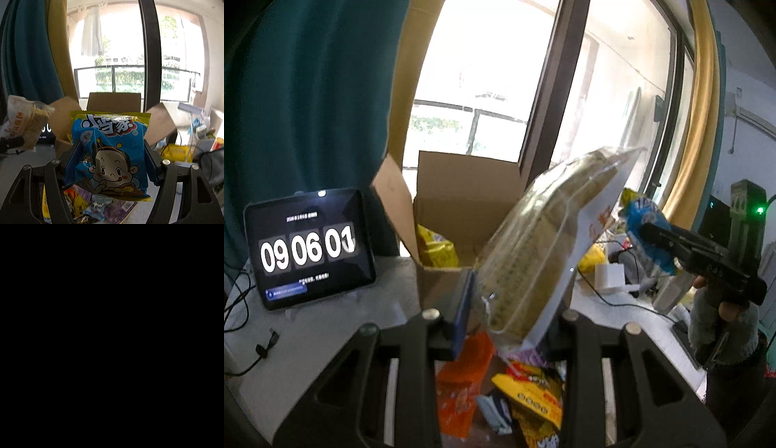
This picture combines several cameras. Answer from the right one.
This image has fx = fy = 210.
Between the surface at (385,282) and the surface at (444,64), the one closer to the camera is the surface at (385,282).
Between the white charger at (608,276) and the yellow snack bag at (436,248), the one closer to the camera is the yellow snack bag.
Between the surface at (624,140) and the open cardboard box at (462,203), the one closer to the camera is the open cardboard box at (462,203).
Between the surface at (613,252) and the surface at (390,95), the one closer to the camera is the surface at (390,95).
Between the surface at (572,112) and the surface at (671,228), the one closer to the camera is the surface at (671,228).
